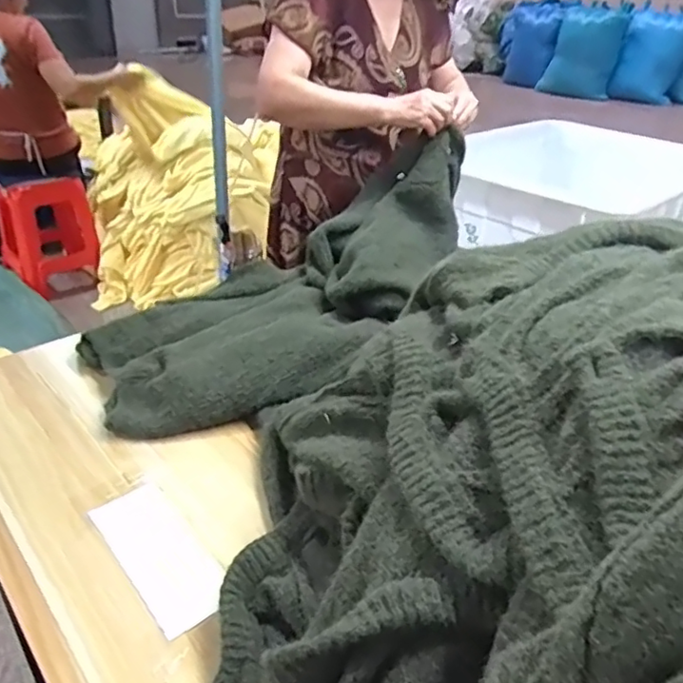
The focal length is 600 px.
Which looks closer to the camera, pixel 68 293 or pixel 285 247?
pixel 285 247

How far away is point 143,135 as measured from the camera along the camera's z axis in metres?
2.274

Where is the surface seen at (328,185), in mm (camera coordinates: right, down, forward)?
(-25, -303, 1157)

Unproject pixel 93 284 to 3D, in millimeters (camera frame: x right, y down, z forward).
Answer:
(-955, -218, 2307)

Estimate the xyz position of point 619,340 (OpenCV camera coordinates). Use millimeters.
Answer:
(207, -1, 444)

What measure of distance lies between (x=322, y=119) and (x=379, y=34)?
0.639ft

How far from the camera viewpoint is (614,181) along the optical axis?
6.834 feet

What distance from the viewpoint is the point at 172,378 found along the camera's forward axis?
2.544 feet

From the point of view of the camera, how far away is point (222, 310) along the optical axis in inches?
36.34

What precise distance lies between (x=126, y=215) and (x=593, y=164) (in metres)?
1.725

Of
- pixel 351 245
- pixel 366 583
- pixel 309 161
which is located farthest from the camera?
pixel 309 161

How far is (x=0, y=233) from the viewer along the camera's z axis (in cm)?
221.6

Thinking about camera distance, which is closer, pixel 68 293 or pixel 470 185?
pixel 470 185

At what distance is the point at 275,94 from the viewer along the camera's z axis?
3.090ft

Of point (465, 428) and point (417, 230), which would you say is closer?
point (465, 428)

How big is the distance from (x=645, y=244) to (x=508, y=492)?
1.091ft

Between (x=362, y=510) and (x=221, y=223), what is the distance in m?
0.612

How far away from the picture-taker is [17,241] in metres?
2.227

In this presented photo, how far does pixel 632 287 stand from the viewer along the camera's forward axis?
1.697 ft

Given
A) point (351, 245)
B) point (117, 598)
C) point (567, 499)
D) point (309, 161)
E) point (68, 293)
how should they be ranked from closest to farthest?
point (567, 499)
point (117, 598)
point (351, 245)
point (309, 161)
point (68, 293)

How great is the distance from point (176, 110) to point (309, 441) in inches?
79.46

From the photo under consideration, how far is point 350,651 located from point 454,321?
0.312m

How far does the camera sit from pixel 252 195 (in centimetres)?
228.7
